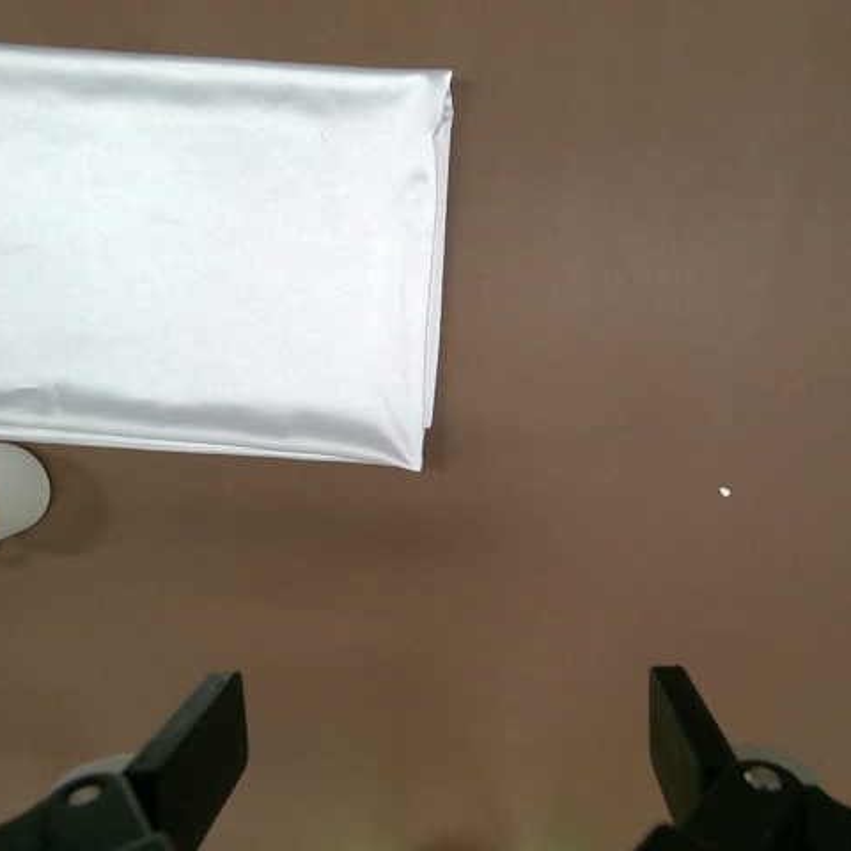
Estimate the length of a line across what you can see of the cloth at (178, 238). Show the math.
Physical size ≈ 34.8 cm
Edges: (165, 450), (190, 59)
Size in the image = √((190 − 165)² + (450 − 59)²) = 392 px
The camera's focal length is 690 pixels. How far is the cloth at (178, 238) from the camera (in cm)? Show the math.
Distance from the camera = focal length × physical size / size in the image = 690 × 34.8 / 392 = 61.3 cm
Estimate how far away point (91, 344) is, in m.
0.630
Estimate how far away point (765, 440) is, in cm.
63.1
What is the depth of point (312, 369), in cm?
62.5
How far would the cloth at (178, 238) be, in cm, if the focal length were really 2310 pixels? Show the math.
Distance from the camera = focal length × physical size / size in the image = 2310 × 34.8 / 392 = 205.1 cm
